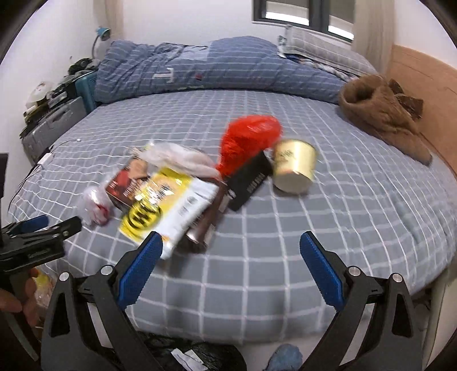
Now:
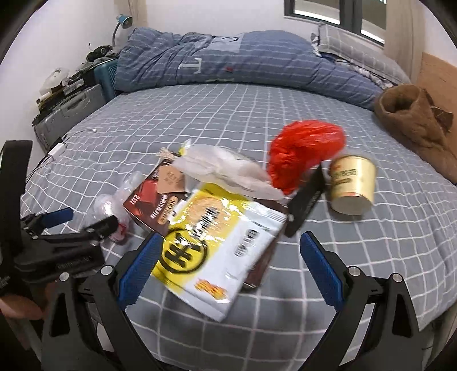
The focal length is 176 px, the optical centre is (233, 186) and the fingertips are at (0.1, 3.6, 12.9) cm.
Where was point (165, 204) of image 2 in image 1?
[134, 185]
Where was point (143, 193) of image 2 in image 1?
[119, 179]
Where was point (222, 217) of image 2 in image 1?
[172, 190]
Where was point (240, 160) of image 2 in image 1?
[189, 151]
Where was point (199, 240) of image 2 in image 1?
[156, 207]
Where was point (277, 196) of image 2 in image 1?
[215, 175]
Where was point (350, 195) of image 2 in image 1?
[287, 173]
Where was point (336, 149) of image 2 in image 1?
[274, 136]
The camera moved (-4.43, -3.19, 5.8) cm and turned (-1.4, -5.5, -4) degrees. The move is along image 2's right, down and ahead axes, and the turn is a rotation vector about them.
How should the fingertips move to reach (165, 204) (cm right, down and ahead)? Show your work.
Same point in image 1: (134, 185)
Lens distortion: large, but it mostly cancels out here
With the camera's turn undone = (134, 185) rotated by (1.4, 5.5, 4) degrees = (156, 175)
Shift in y = 175 - 204 = -29 px
Pixels from centre = 175 - 186 = -11 px
Depth = (focal length * move down - pixels from centre * move ahead) / shift = (176 * (-3.19) - (-11) * 5.8) / (-29) = (-561.44 - (-63.8)) / (-29) = -497.64 / (-29) = 17.2 cm
Right of the camera ≈ -6.9 cm
Down from the camera ≈ 1.9 cm
From the fingertips = (right, down, depth) - fingertips = (-6.9, 1.9, 17.2) - (0.1, 3.6, 12.9) = (-7.0, -1.7, 4.3) cm
Would the fingertips close on that exact spot? no
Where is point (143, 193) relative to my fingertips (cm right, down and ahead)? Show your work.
Same point in image 1: (119, 179)
Lens distortion: too large to triangulate
Depth by eye ≈ 16.6 cm
Right of the camera ≈ -9.3 cm
Down from the camera ≈ 0.8 cm
From the fingertips = (right, down, depth) - fingertips = (-9.3, 0.8, 16.6) - (0.1, 3.6, 12.9) = (-9.4, -2.8, 3.7) cm
Would the fingertips close on that exact spot? no
